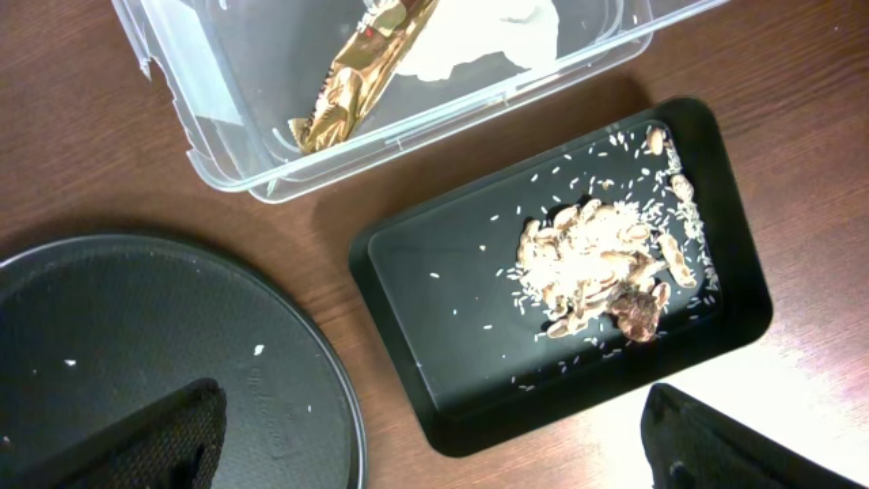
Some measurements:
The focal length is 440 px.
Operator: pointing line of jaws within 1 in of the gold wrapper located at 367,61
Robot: nope
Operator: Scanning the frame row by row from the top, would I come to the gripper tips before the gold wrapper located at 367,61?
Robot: nope
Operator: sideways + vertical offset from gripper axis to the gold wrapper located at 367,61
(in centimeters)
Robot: left: 4 cm, up: 6 cm
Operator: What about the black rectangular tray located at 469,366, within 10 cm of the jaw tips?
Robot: nope
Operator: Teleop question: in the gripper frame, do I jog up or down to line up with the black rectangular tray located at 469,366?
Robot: down
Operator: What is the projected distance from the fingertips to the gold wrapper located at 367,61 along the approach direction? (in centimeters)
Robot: ~23 cm
